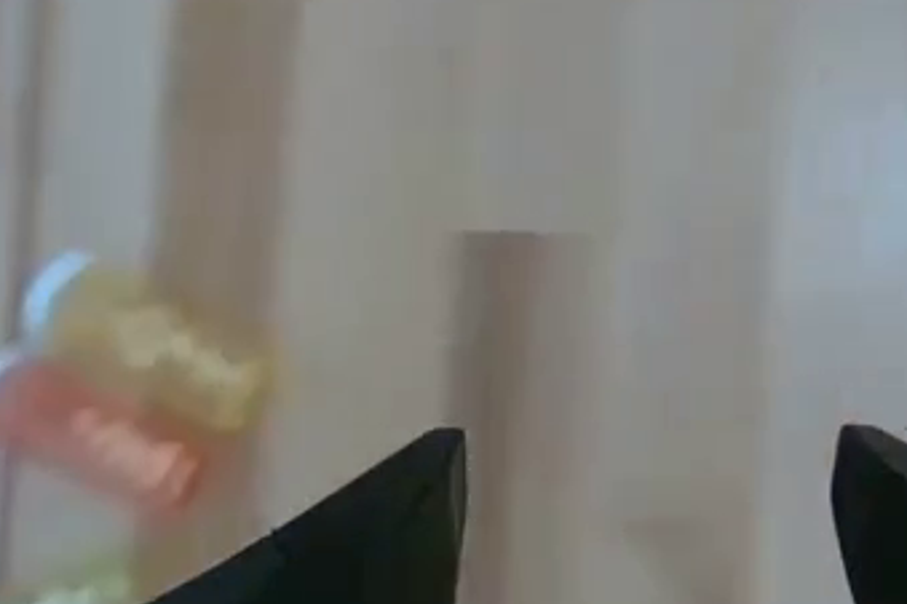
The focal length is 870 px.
[request] how far is the hand from the white cap @ (70, 263) at the finger tips
A) 9 inches
B) 17 inches
[reply] A
[request] how far is the hand from the bottle @ (94, 316) at the finger tips
A) 13 inches
B) 21 inches
C) 33 inches
D) 8 inches
[reply] D
